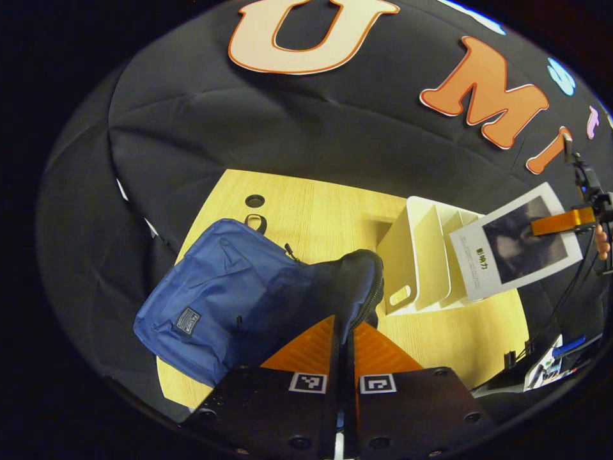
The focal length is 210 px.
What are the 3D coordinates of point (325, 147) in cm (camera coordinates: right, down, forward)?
(4.3, -25.6, 51.7)

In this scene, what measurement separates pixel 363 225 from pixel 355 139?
10.91 inches

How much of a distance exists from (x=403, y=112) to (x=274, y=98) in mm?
302

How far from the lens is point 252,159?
0.587 m

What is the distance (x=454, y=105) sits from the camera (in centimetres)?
29.5

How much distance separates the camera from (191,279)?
0.970ft

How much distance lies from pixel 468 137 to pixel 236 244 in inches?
25.29

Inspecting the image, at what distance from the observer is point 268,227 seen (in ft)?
1.744

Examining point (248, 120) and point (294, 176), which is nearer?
point (248, 120)

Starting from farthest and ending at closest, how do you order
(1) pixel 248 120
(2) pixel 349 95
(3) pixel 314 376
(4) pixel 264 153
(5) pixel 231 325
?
(4) pixel 264 153, (1) pixel 248 120, (2) pixel 349 95, (5) pixel 231 325, (3) pixel 314 376

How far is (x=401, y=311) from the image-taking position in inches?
15.62

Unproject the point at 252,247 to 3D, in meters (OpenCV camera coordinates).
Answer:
(-0.100, 0.035, 0.363)

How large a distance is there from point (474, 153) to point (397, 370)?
0.669 metres

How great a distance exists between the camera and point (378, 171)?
57.7 cm

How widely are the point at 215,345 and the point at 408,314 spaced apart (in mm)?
410

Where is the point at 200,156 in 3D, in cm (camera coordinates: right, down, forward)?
(-34.0, -25.7, 54.2)

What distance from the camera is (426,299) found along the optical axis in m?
0.378

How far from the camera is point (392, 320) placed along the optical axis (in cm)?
38.7

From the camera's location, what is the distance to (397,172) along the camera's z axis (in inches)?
22.32

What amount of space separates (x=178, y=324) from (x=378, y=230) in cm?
55.2

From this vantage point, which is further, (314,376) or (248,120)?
(248,120)

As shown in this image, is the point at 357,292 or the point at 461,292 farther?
the point at 461,292

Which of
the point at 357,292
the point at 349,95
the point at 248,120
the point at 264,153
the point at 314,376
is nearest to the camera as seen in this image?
the point at 314,376
